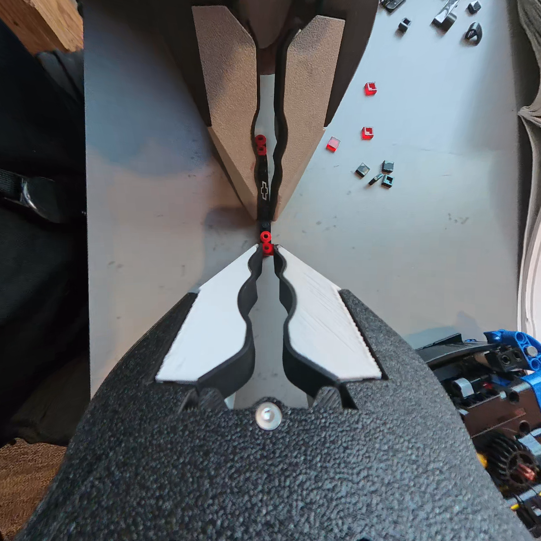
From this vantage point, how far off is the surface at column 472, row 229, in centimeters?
Approximately 18.2 centimeters.
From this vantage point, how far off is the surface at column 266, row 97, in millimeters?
Approximately 177 millimeters.
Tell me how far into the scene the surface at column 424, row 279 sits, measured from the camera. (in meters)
Approximately 0.174 meters.
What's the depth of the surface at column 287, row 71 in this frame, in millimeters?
Approximately 106 millimeters.
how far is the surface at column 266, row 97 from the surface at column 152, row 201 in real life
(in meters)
Approximately 0.119 meters.
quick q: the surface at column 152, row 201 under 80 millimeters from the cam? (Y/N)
N.
